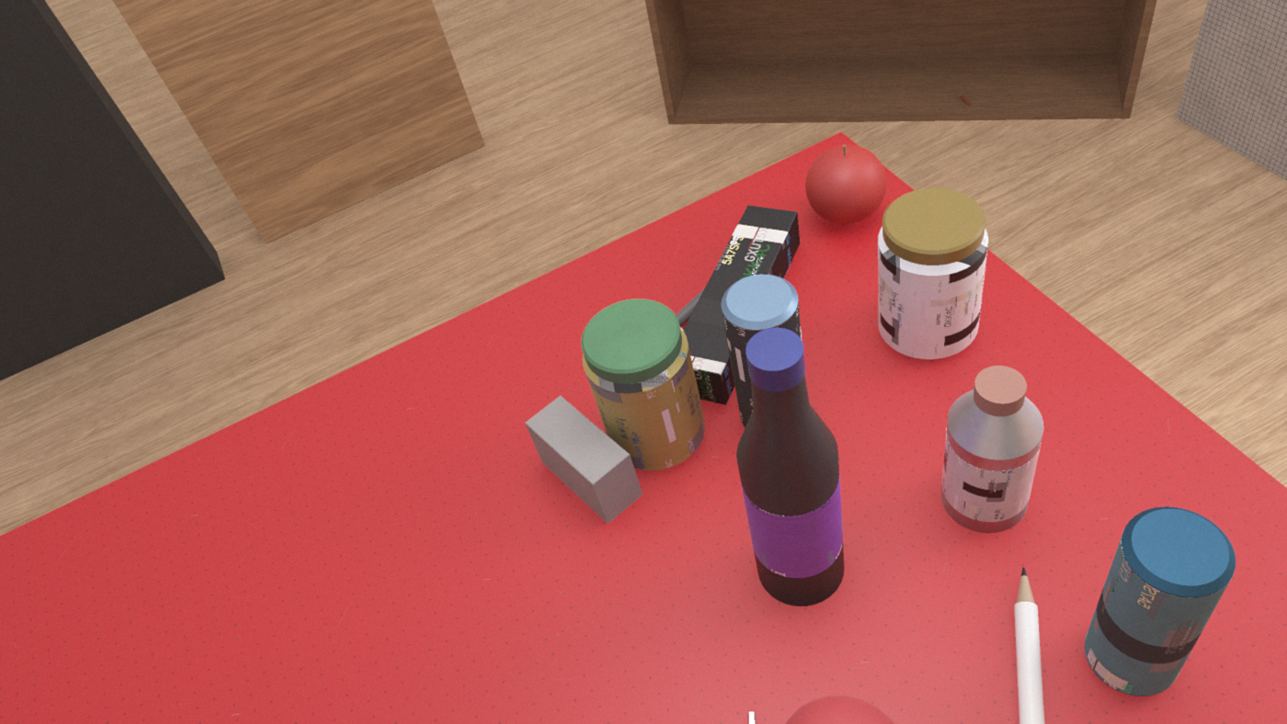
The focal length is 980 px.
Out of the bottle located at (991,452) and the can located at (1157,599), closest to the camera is the can.
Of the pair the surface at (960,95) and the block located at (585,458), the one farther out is the surface at (960,95).
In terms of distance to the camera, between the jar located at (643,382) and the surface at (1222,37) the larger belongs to the surface at (1222,37).
